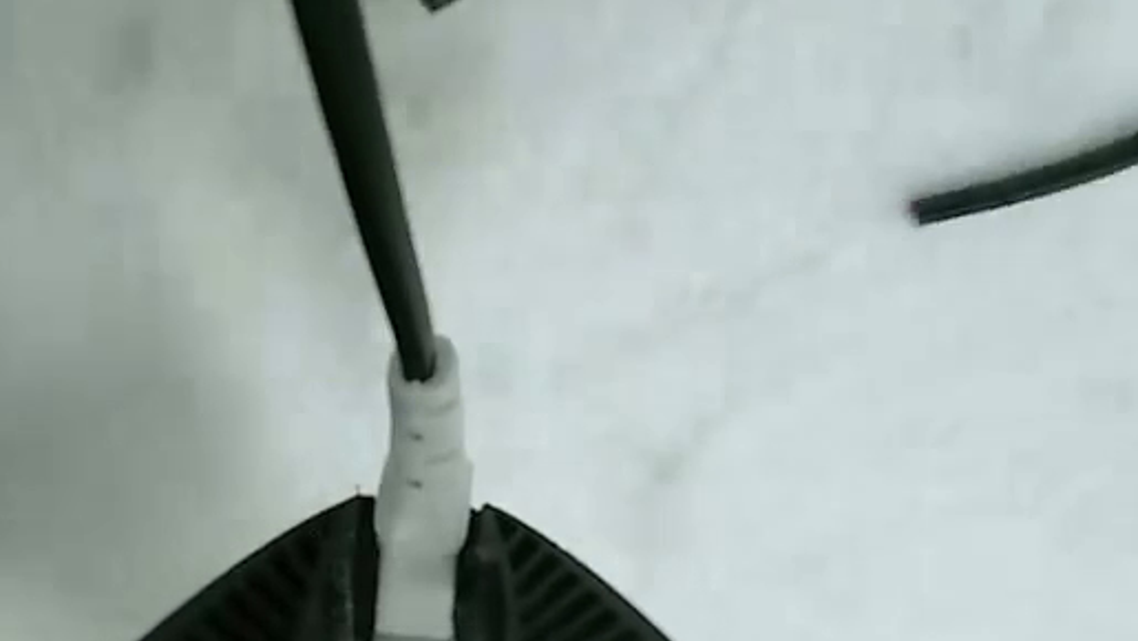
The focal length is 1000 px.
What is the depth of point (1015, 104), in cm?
15.7
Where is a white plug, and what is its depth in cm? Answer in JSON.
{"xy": [420, 633], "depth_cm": 12.6}
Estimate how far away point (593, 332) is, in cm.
17.1
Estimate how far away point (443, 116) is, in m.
0.160
